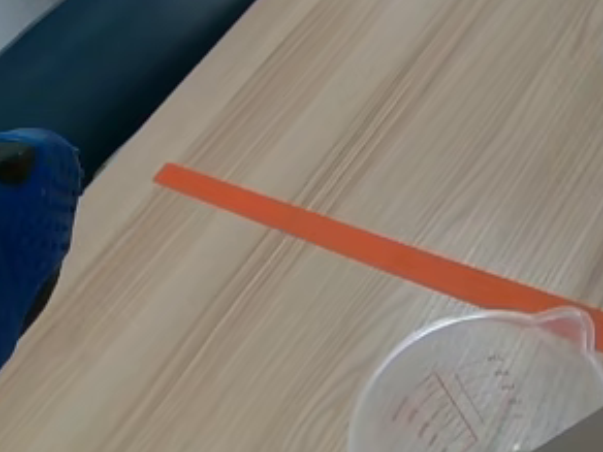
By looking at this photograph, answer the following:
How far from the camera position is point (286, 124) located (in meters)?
0.576

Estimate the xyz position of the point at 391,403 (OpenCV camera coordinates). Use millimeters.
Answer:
(34, 67, 313)

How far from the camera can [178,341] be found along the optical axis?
48.7cm

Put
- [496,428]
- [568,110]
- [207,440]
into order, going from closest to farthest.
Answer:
1. [496,428]
2. [207,440]
3. [568,110]

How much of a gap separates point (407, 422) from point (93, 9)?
529 millimetres

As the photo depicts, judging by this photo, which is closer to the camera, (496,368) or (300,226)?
(496,368)

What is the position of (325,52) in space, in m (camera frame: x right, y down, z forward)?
(0.018, -0.132, 0.613)

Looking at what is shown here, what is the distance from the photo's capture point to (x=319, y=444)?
0.401 m

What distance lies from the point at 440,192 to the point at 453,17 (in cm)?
16.7

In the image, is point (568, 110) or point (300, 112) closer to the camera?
point (568, 110)

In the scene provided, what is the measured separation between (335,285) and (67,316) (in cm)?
19.9

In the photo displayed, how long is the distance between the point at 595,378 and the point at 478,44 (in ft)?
1.035

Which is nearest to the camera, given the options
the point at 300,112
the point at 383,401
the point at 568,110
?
the point at 383,401

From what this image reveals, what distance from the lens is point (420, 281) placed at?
1.431 ft

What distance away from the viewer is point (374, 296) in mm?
443

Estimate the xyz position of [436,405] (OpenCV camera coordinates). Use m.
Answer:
(0.053, 0.071, 0.326)

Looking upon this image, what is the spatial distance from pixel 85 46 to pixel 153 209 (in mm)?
211

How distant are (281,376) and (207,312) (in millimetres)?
76

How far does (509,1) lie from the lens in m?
0.555

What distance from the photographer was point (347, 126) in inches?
21.47

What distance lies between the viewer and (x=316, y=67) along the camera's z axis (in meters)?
0.604

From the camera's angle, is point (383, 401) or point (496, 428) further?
point (496, 428)

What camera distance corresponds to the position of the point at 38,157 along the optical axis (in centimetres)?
10.8
